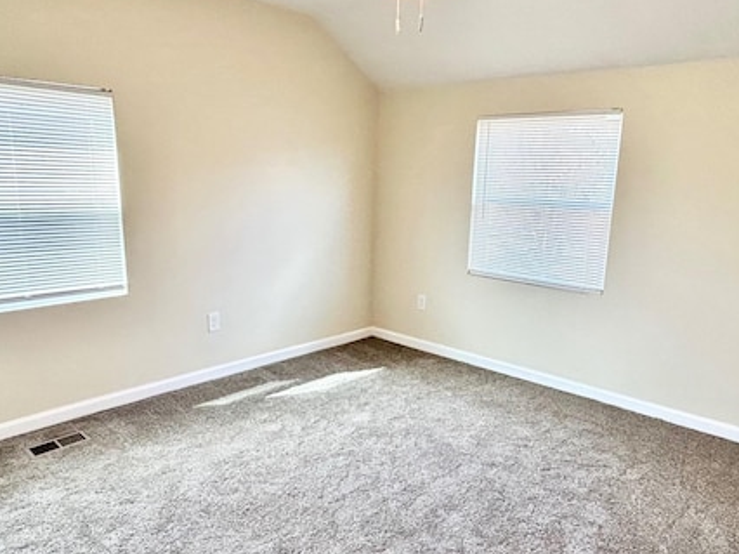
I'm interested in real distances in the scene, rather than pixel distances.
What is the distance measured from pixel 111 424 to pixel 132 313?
0.64 m

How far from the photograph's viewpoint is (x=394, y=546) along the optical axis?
6.60 ft

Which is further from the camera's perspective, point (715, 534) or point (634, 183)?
point (634, 183)

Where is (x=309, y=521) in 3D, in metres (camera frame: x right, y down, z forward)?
(-0.24, 1.00, 2.15)

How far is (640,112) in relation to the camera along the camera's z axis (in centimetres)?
304

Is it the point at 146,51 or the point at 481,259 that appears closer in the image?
the point at 146,51

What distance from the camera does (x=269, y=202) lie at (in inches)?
148

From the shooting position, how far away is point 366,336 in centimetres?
468

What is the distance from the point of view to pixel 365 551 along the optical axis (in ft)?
6.50

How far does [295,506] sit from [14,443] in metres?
1.57

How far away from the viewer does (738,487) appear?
7.96ft

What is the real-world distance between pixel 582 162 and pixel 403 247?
158 cm

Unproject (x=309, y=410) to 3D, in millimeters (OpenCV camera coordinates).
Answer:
(-356, 802, 3182)

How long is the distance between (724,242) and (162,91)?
10.6ft

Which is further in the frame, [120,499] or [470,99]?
[470,99]

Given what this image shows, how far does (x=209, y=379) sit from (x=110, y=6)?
2.25 meters

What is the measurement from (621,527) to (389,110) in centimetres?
332

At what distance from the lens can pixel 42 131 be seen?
2.71 m

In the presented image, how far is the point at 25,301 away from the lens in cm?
277

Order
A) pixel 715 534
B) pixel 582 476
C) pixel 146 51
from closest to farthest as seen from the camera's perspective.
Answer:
1. pixel 715 534
2. pixel 582 476
3. pixel 146 51

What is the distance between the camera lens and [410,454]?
107 inches

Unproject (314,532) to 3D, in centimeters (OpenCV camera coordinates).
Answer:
(-21, 101, 209)

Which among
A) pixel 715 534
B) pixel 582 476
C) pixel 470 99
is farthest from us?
pixel 470 99
